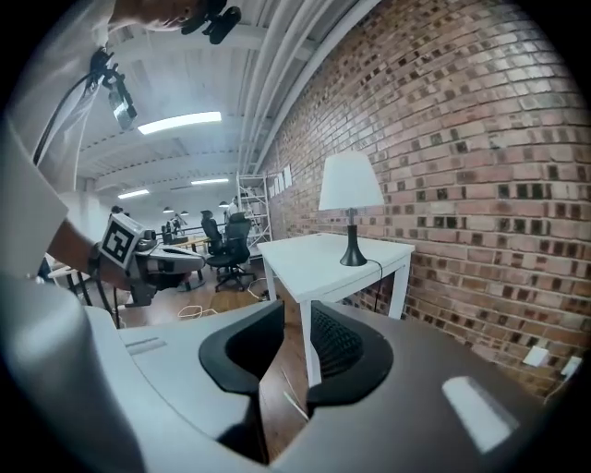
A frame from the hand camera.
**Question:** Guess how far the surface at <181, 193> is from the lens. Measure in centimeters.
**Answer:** 410.3 cm

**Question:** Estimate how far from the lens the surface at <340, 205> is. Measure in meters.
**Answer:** 0.369 m

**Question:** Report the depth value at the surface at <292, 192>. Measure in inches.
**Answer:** 70.3 in

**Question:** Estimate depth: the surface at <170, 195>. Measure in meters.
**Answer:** 3.974 m

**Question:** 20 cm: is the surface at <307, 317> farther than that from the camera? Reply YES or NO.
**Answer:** YES

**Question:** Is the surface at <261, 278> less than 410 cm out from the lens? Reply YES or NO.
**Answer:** YES

